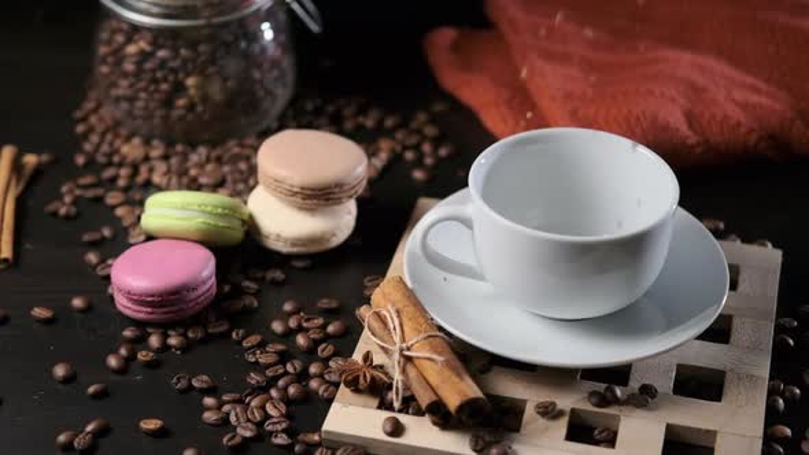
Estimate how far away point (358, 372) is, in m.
0.728
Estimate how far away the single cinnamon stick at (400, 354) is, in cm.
71.6
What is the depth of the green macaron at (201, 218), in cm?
80.7
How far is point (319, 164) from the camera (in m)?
0.805
